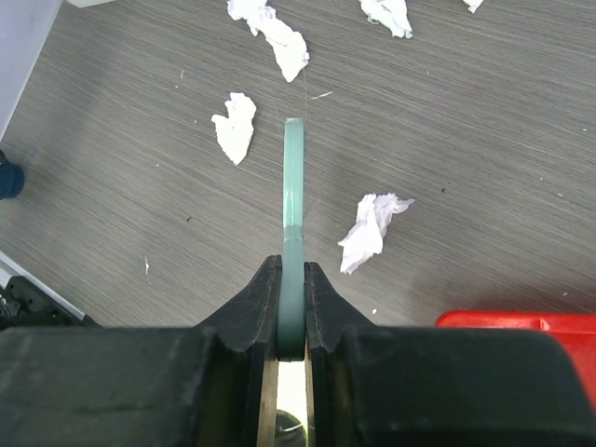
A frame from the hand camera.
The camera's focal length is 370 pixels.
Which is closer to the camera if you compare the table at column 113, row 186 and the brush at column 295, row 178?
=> the brush
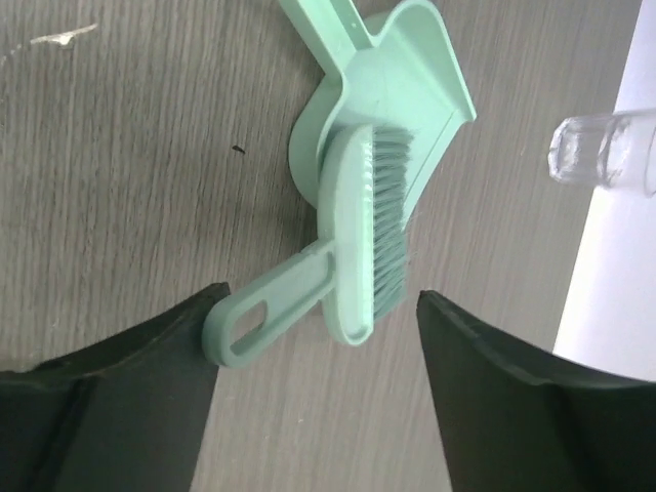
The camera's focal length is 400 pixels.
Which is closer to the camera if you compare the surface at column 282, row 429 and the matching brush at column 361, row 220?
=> the matching brush at column 361, row 220
